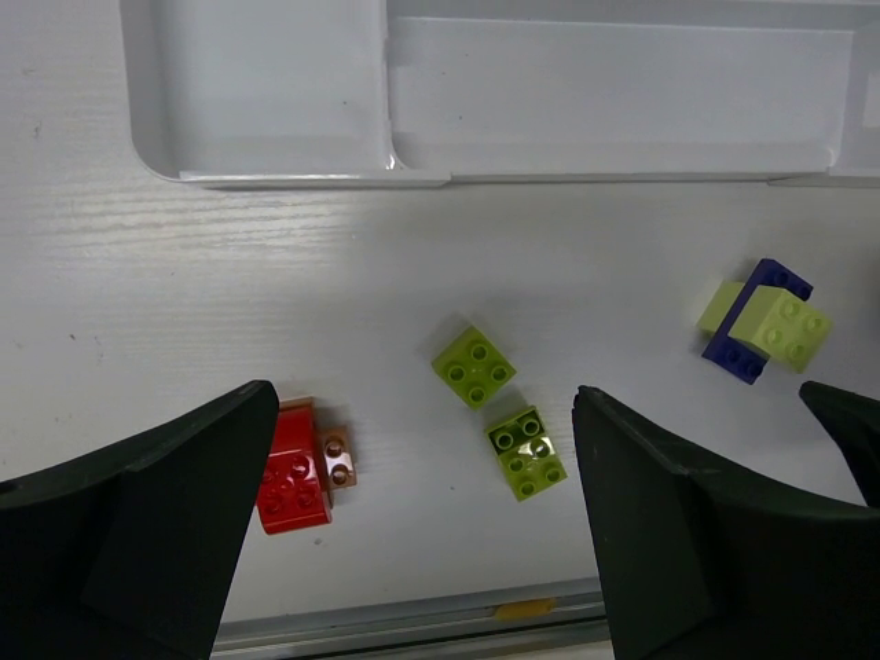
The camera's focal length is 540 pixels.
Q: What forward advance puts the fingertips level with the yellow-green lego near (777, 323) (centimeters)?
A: approx. 9.7 cm
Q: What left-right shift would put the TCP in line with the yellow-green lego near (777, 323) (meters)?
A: right by 0.177 m
